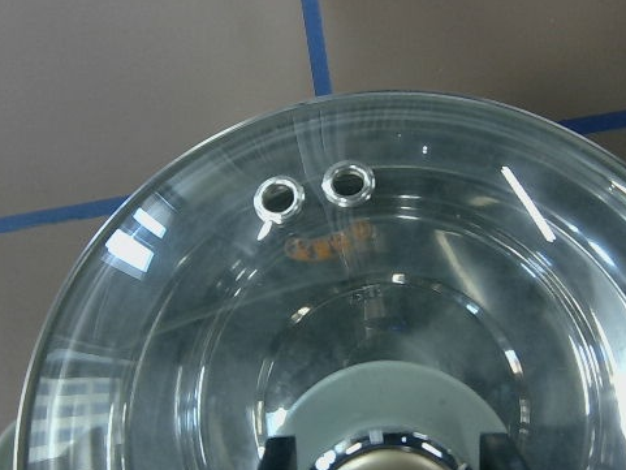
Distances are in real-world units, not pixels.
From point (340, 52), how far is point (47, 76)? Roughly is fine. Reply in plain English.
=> Approximately 18 cm.
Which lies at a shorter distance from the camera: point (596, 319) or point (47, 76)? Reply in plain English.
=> Point (596, 319) is closest.
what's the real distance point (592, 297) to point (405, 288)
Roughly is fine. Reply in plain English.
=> Just about 7 cm.
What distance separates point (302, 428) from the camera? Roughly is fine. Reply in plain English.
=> Looks like 16 cm.
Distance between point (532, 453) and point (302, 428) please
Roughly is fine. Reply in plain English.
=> They're about 14 cm apart.
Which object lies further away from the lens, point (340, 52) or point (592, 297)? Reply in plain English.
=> Point (340, 52).
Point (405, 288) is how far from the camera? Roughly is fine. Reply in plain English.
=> Close to 25 cm.
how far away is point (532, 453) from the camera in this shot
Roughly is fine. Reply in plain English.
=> 25 cm from the camera.
